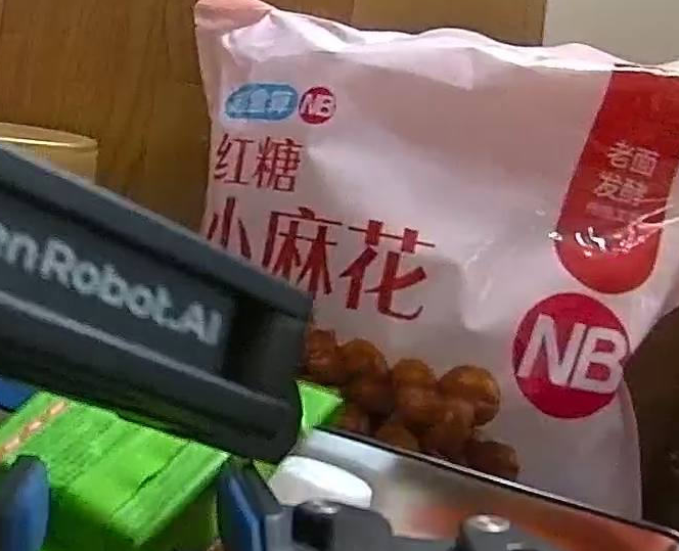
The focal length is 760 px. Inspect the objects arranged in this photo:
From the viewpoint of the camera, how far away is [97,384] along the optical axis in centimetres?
8.2

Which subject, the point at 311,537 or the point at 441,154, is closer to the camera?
the point at 311,537

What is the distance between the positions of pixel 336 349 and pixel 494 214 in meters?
0.075

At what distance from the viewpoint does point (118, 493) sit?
0.495 feet

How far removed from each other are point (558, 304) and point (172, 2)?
21.7 centimetres

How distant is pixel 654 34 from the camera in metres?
0.320

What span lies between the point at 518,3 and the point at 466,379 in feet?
0.567

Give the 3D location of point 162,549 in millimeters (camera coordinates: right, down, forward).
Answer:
(-34, 56, 144)

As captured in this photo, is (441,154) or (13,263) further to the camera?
(441,154)

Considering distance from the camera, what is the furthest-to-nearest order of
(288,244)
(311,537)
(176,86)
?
(176,86) > (288,244) > (311,537)

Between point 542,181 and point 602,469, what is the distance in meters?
0.105

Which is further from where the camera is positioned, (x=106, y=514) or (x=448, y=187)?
(x=448, y=187)

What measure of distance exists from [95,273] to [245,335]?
0.071ft

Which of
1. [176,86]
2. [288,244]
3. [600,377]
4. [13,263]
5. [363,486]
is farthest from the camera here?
[176,86]

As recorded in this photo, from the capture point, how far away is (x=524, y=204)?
273 millimetres

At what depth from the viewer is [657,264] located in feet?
0.863

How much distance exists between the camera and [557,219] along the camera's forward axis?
0.272 m

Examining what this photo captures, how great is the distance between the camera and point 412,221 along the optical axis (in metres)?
0.270

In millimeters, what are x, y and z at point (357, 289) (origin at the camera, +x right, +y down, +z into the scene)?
(6, 5, 270)

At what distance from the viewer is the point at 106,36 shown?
0.339 metres

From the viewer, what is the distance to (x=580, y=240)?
0.268 meters

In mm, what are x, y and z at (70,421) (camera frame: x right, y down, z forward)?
(-63, 35, 168)

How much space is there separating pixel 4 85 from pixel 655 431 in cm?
34.8
